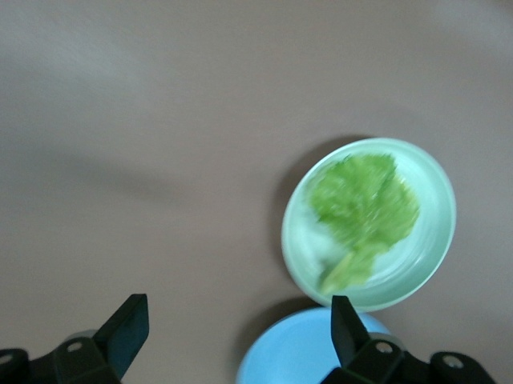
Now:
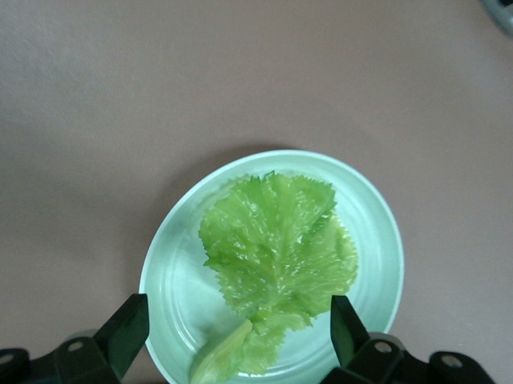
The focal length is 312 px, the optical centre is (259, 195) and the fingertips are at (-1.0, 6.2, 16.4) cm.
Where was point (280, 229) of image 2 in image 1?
[360, 191]
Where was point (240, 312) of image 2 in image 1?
[344, 247]
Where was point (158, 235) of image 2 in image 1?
[286, 211]
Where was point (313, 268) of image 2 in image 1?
[387, 213]
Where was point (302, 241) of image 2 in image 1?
[376, 196]
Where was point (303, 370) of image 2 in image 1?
[391, 280]
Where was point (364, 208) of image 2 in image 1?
[418, 167]
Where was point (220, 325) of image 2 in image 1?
[332, 257]
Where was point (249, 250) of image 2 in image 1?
[343, 208]
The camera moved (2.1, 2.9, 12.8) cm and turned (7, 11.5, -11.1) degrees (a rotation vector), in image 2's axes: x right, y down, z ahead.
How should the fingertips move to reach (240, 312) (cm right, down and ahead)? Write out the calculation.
Match in image 1: (344, 247)
Lens distortion: small
With the camera's turn undone = (344, 247) rotated by (-7, -11.5, 11.1) degrees = (266, 294)
Parallax in x = 266 - 240 = 26 px
Pixels from centre = 266 - 259 = 7 px
Depth = (focal length · move right - pixels from centre · move ahead) / parallax = (312 · 2.1 - 7 · 12.8) / 26 = (655.2 - 89.6) / 26 = 565.6 / 26 = 21.8 cm
Right of the camera = (x - centre x) · depth / focal length = (240 - 259) · 21.8 / 312 = -1.3 cm
Down from the camera = (y - centre y) · depth / focal length = (312 - 195) · 21.8 / 312 = 8.2 cm
Offset = (right, down, depth) - fingertips = (-1.3, 8.2, 21.8) - (-1.0, 6.2, 16.4) = (-0.3, 2.0, 5.4) cm
Would closing now pinch that exact spot? no
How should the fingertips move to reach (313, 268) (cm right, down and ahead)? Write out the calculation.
Match in image 1: (387, 213)
Lens distortion: small
With the camera's turn undone = (387, 213) rotated by (-7, -11.5, 11.1) degrees = (311, 267)
Parallax in x = 311 - 313 = -2 px, too small to triangulate
Depth ≈ 22.7 cm
Right of the camera = (x - centre x) · depth / focal length = (313 - 259) · 22.7 / 312 = 3.9 cm
Down from the camera = (y - centre y) · depth / focal length = (268 - 195) · 22.7 / 312 = 5.3 cm
Offset = (right, down, depth) - fingertips = (3.9, 5.3, 22.7) - (-1.0, 6.2, 16.4) = (4.9, -0.9, 6.3) cm
Would closing now pinch that exact spot? no
